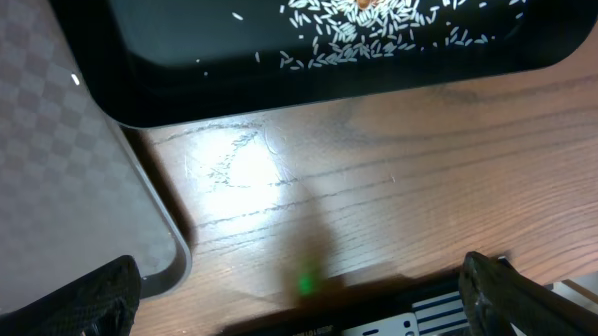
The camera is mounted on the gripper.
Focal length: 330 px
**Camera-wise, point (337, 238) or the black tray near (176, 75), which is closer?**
the black tray near (176, 75)

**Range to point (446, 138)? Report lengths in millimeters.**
about 247 mm

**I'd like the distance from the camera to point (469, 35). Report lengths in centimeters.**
about 20.9 cm

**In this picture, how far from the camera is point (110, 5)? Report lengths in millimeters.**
about 179 mm

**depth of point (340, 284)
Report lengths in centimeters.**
about 31.0 cm

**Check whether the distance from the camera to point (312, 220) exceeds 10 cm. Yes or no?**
yes

